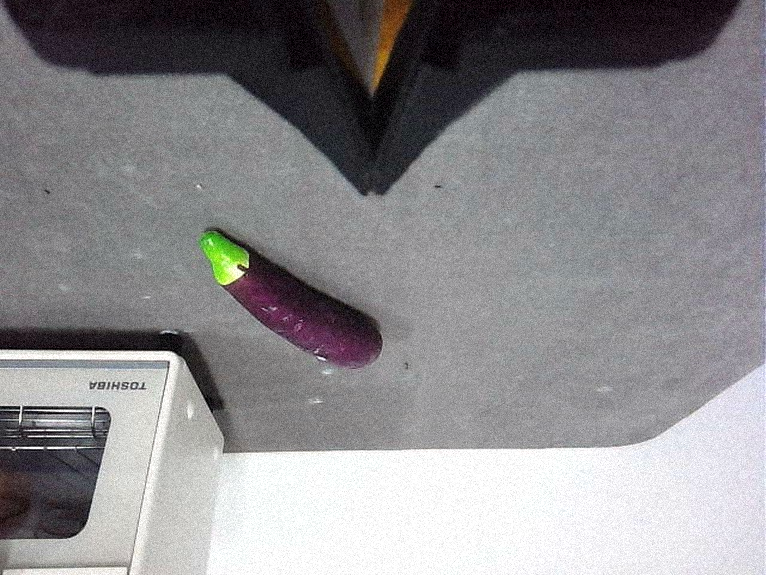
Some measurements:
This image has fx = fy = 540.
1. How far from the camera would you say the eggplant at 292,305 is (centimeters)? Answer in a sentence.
It's 35.9 centimeters away.
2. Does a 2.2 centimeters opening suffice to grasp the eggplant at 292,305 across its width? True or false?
False
